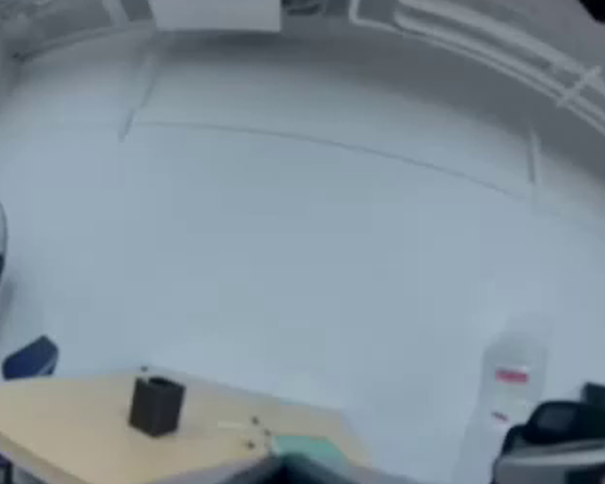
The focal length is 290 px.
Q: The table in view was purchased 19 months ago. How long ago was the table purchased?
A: The table was purchased 19 months ago.
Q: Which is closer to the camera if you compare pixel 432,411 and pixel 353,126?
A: The closer one is pixel 432,411.
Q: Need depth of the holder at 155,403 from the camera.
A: About 0.50 metres from the camera.
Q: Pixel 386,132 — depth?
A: I'd estimate 1.67 metres.
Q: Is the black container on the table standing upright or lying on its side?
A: The black container is standing upright.
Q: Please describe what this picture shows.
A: The picture shows a blurry, wide-angle view of a room with a large pale wall and a light wood-coloured table on which a black container and a few smaller items rest.
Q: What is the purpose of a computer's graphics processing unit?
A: A graphics processing unit performs many calculations in parallel, chiefly to render images and video.
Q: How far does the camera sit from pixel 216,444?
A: The camera is 0.54 metres from pixel 216,444.
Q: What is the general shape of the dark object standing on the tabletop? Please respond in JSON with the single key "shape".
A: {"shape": "box"}
